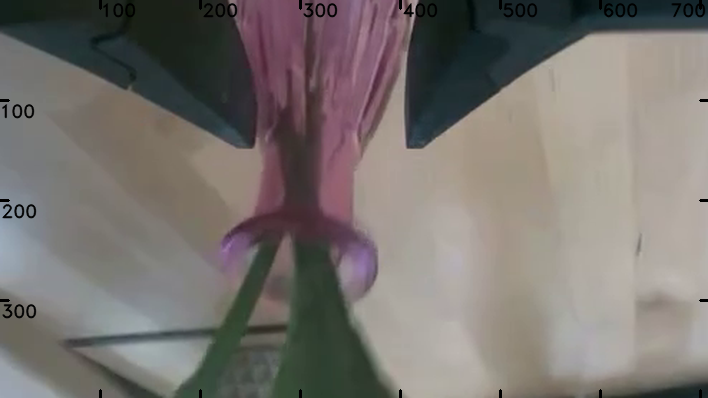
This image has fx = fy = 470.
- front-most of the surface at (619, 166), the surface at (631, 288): the surface at (619, 166)
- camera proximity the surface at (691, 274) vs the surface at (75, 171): the surface at (75, 171)
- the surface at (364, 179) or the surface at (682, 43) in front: the surface at (682, 43)
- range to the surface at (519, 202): 0.290 meters
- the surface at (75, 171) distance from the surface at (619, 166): 0.320 meters
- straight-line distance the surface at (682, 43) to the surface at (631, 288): 0.214 meters
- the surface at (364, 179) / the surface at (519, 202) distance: 0.100 meters
